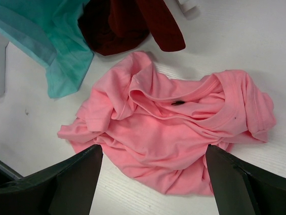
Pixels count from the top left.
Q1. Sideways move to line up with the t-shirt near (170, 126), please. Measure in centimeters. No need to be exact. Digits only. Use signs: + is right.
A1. +3

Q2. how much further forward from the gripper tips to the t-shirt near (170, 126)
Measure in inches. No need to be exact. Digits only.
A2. 6

